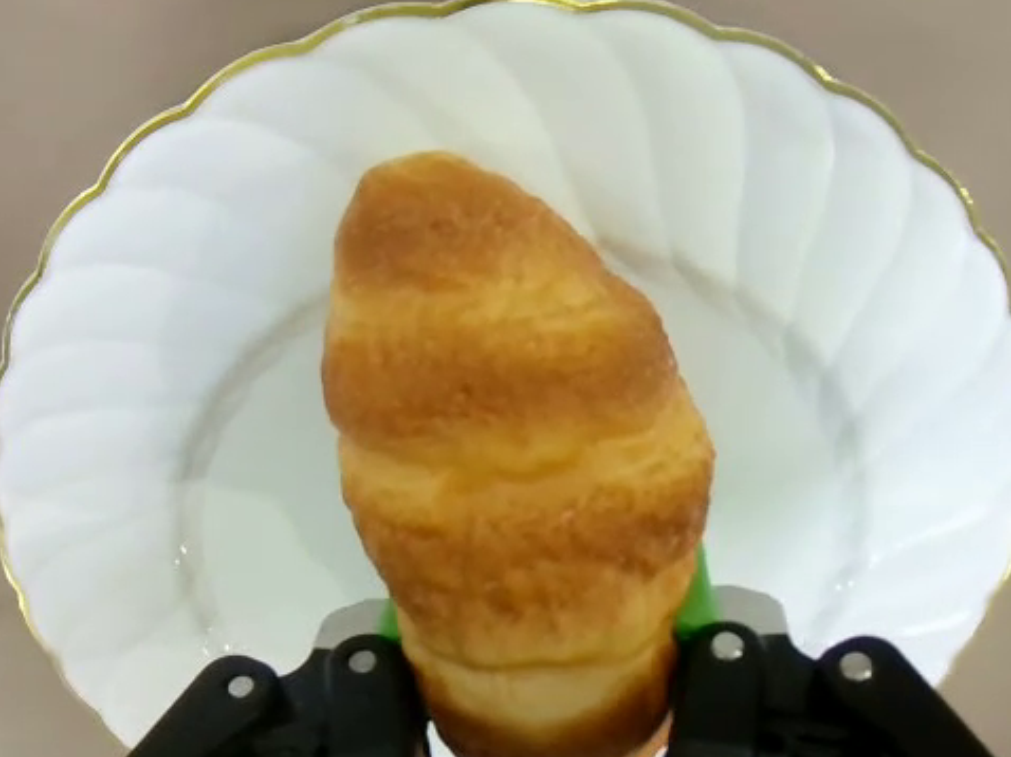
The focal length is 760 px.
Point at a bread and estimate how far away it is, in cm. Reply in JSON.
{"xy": [510, 497], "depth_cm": 9.2}
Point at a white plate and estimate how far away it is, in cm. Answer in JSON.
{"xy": [872, 284], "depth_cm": 12.3}
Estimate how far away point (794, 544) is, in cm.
15.1
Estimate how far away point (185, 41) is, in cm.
10.7
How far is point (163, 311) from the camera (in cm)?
11.7
